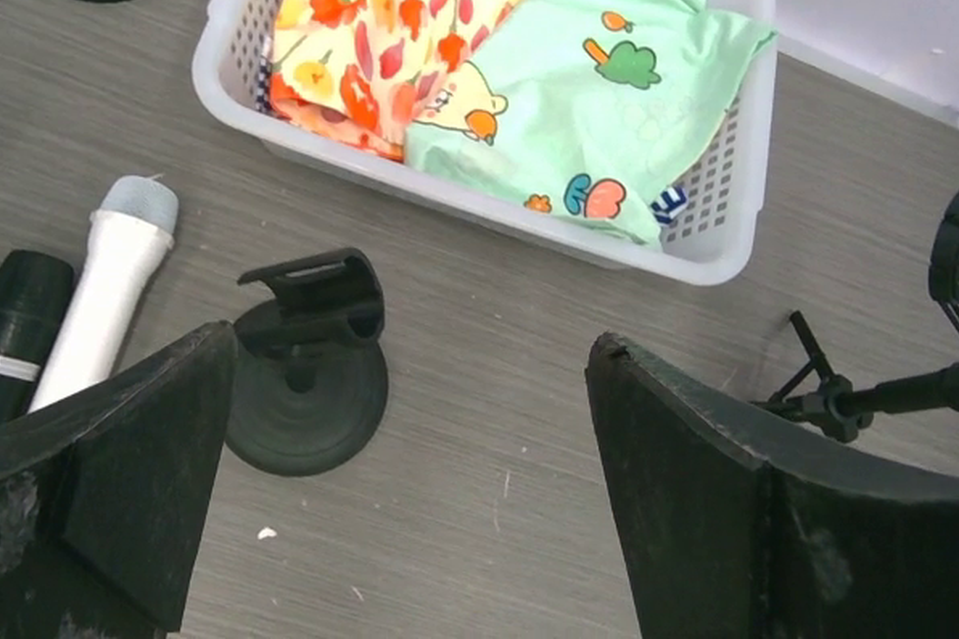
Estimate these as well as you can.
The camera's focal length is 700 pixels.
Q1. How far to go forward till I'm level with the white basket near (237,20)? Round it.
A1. Close to 29 centimeters.

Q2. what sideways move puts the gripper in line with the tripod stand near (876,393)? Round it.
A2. 26 centimeters right, more or less.

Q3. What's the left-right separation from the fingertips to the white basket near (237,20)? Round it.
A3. That's 10 centimeters left.

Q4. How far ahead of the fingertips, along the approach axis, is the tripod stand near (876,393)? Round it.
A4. Roughly 11 centimeters.

